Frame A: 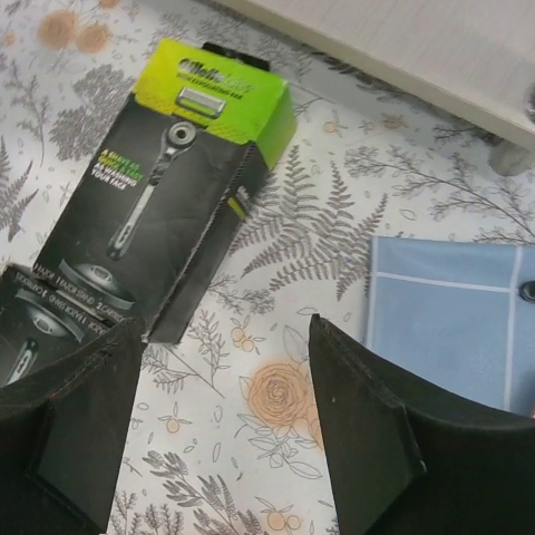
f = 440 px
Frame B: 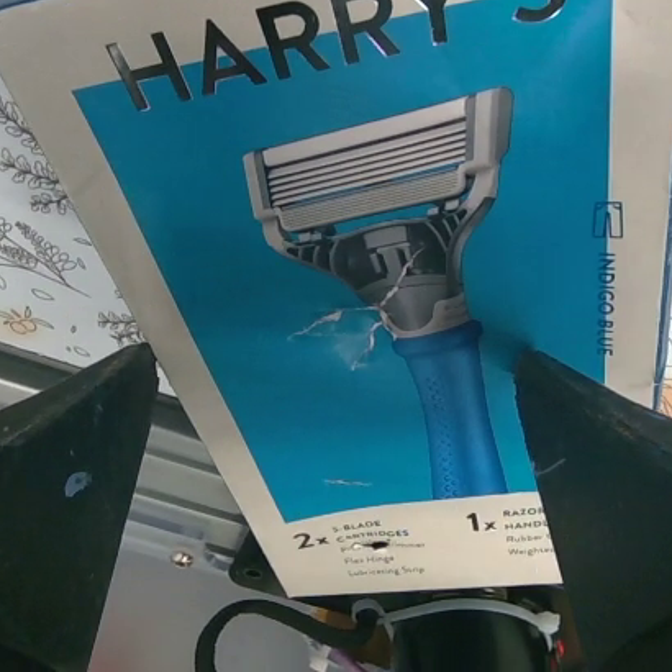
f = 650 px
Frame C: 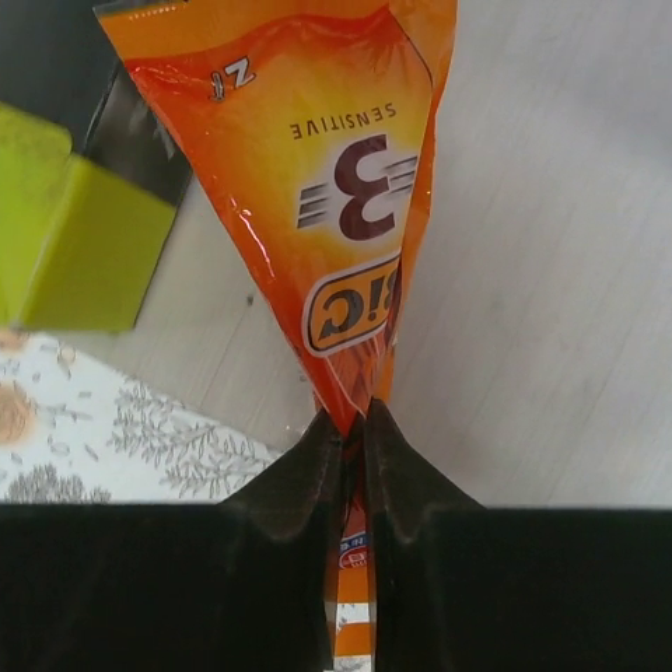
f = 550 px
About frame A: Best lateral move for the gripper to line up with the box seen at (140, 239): left.
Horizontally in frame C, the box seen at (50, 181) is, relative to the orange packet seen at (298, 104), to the left.
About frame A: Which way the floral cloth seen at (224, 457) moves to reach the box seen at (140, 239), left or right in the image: left.
